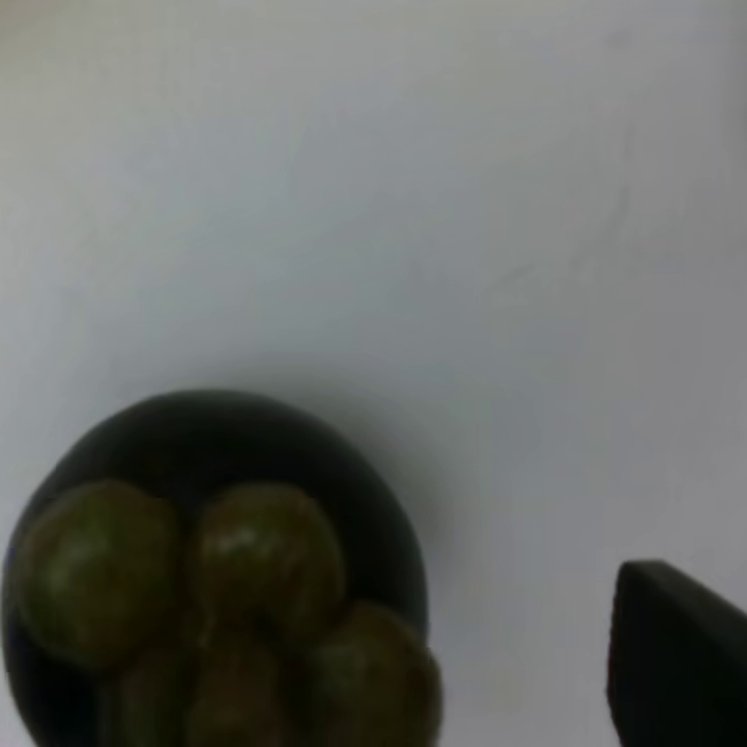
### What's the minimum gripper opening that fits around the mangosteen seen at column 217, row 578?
It measures about 0.020 m.

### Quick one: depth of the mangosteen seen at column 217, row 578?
0.118 m or so.

